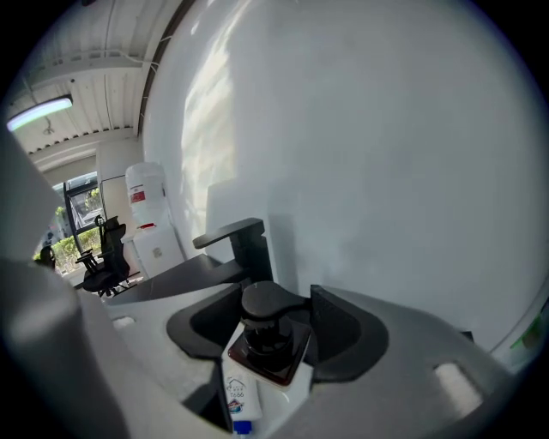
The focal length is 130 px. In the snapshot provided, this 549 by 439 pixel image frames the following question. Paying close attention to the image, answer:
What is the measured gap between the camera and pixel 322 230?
0.580ft

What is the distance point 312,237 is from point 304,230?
16 mm

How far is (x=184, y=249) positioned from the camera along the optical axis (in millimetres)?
809

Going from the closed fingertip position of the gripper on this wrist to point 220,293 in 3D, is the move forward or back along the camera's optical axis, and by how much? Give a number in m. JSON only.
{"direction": "back", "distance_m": 0.034}

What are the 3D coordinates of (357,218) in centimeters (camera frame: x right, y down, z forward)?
(10.2, -0.2, 14.4)

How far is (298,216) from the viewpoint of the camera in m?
0.20

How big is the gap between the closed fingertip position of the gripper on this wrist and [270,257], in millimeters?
156

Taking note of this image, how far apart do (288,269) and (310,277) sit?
0.05 metres

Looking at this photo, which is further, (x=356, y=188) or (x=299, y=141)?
(x=299, y=141)

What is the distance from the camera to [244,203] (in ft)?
0.86

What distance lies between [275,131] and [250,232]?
155mm

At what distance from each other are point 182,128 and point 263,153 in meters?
0.44

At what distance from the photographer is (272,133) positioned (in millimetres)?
177

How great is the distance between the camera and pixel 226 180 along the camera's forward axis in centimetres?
27.4

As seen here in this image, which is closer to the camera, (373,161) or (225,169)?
(373,161)

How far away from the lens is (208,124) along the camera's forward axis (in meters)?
0.26

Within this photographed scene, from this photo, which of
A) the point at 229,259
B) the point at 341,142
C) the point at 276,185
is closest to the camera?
the point at 341,142

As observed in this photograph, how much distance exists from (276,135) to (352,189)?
13.4 centimetres

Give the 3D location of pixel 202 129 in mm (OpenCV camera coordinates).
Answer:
(-201, -248, 287)

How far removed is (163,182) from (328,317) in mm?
1105

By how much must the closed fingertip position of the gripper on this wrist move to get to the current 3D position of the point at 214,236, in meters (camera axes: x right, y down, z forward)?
(-0.070, -0.032, 0.047)

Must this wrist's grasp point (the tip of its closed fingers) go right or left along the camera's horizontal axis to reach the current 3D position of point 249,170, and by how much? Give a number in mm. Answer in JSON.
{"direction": "left", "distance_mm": 41}

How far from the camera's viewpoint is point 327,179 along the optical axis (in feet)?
0.50

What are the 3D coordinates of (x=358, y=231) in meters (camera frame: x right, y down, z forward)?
(0.105, 0.015, 0.148)

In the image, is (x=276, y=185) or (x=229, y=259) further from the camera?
(x=229, y=259)

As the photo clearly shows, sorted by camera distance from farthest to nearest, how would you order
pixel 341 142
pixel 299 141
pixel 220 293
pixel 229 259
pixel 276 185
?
pixel 229 259, pixel 276 185, pixel 299 141, pixel 341 142, pixel 220 293

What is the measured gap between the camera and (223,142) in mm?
248
